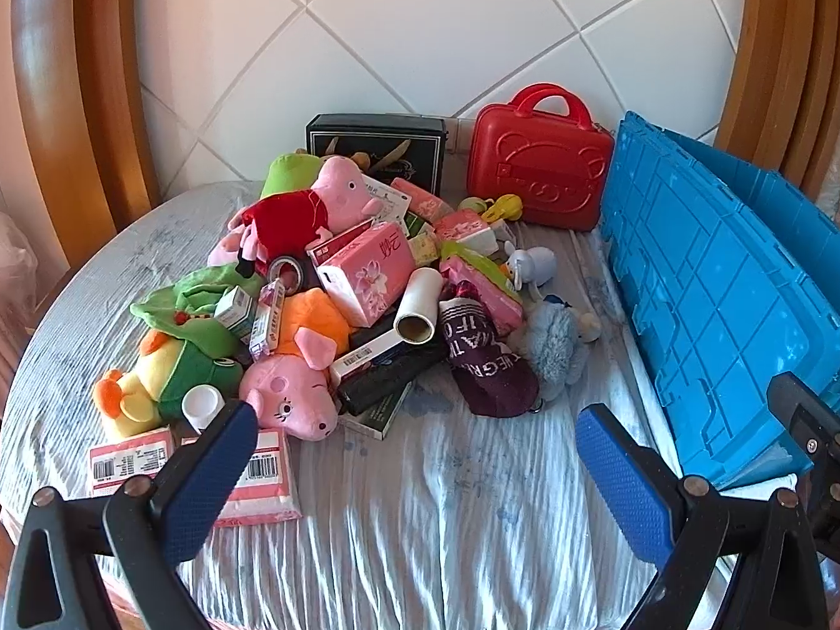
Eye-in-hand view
<question>Right or left: which direction should I push the pink pig toy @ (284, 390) to close its gap with the photo's centre line?</question>
<answer>Right</answer>
<question>If this photo were flipped horizontally, left to right, would the white roll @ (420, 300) be on the left or right side of the pink pig toy?</question>
<answer>Left</answer>
<question>For someone being photographed and looking back at this camera, is the red case @ (552, 159) on their right or left?</question>
<answer>Left</answer>
